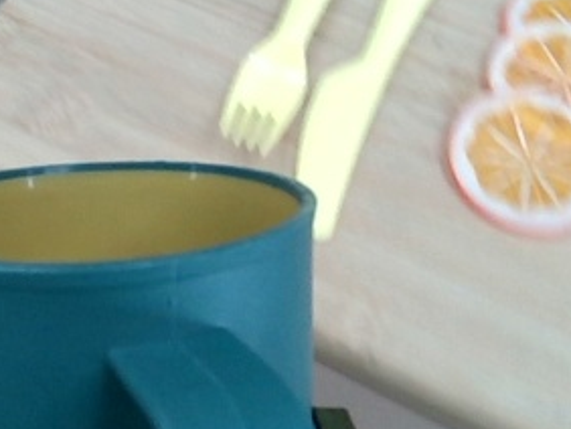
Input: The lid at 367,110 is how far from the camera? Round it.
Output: I can't tell, because I don't see any lid.
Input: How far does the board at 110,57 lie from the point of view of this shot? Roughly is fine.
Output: 309 mm.
